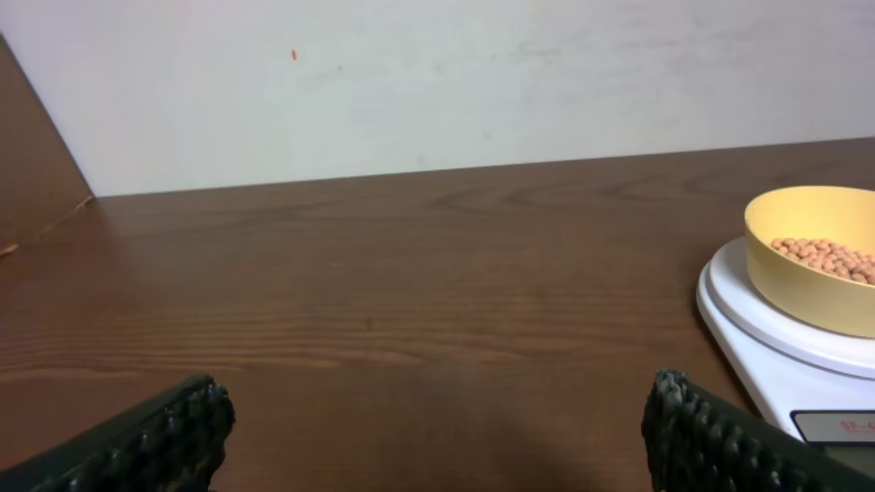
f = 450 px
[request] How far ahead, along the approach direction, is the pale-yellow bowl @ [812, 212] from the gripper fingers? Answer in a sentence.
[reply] Measured along the approach axis, the fingertips are short of the pale-yellow bowl @ [812, 212] by 8.8 in.
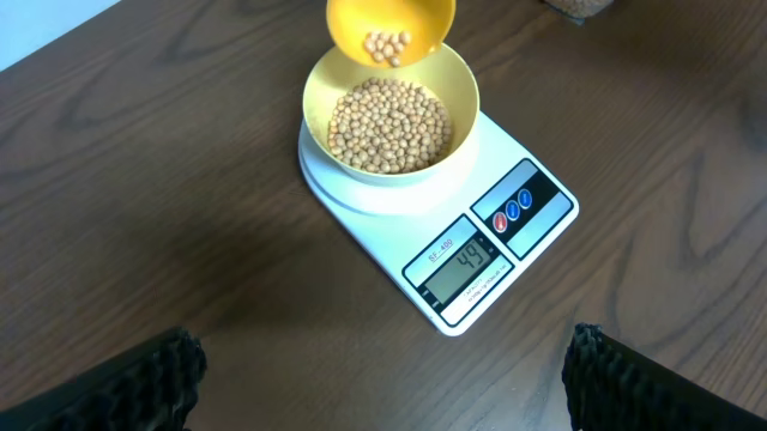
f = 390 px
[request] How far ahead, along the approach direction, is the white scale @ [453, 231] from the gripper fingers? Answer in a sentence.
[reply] Measured along the approach axis, the fingertips are short of the white scale @ [453, 231] by 7.4 in.
